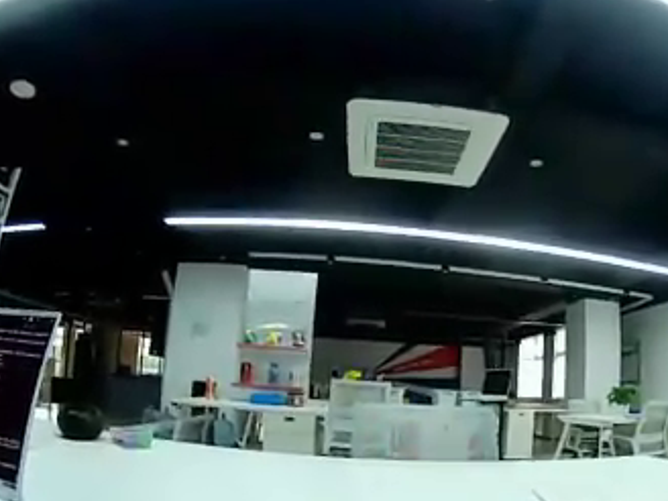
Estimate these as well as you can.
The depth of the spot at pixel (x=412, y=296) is 5696 millimetres.
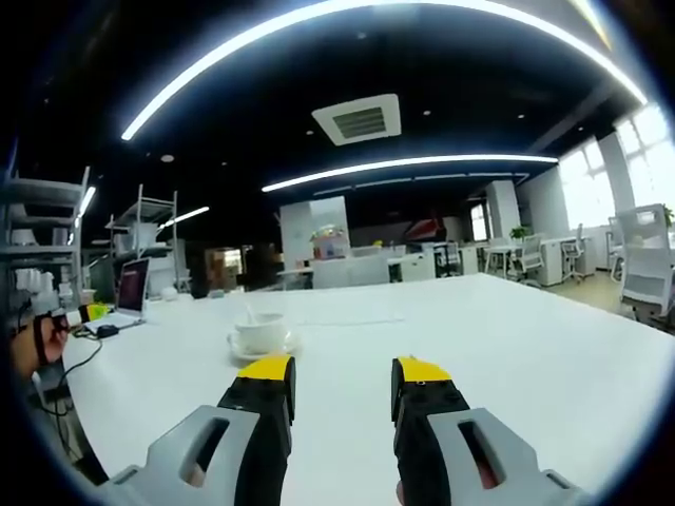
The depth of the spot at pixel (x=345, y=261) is 1316 millimetres.
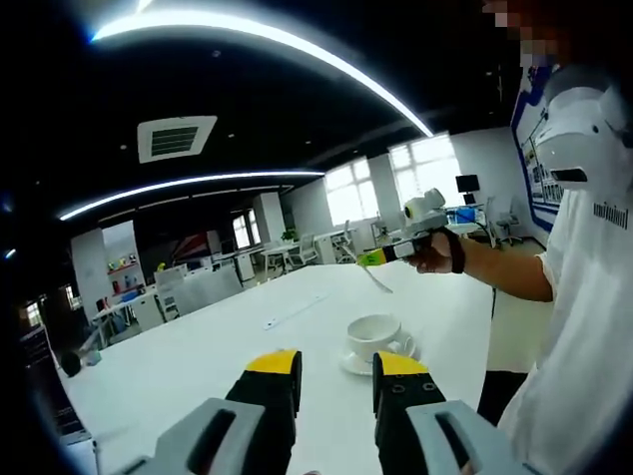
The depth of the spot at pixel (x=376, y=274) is 888 millimetres.
